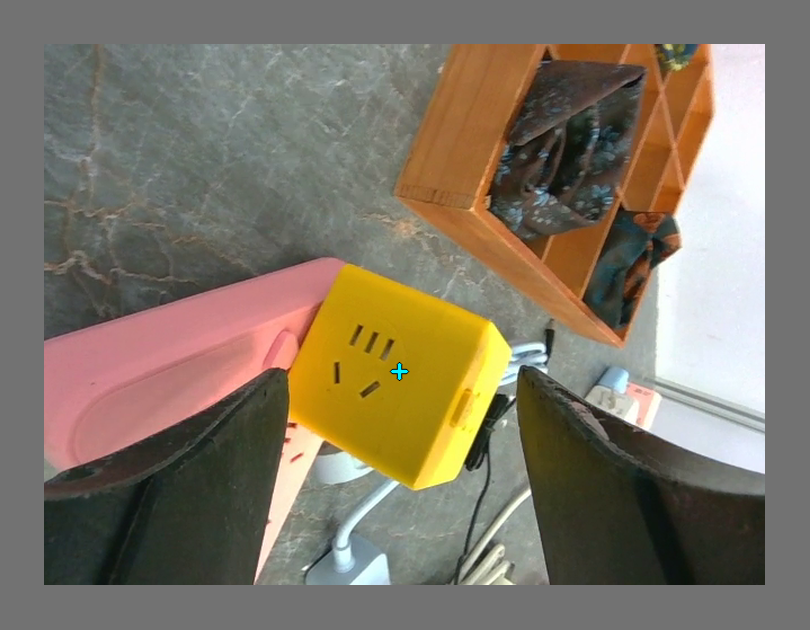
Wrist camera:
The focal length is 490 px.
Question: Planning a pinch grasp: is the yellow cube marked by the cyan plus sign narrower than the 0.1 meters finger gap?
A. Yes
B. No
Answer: A

